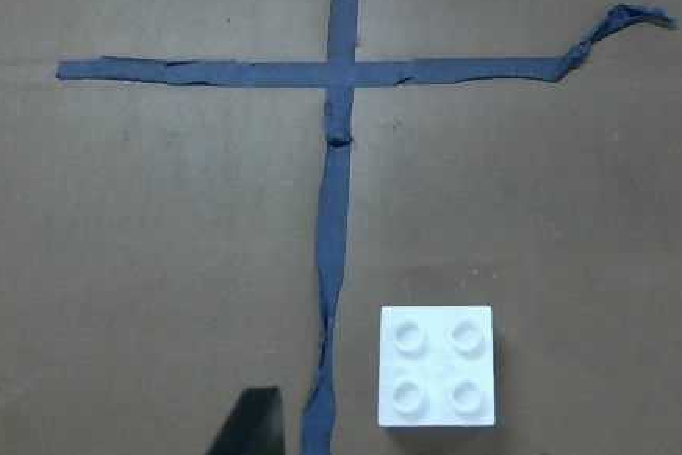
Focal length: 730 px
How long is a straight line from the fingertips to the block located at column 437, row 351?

I'd put it at 5 centimetres.

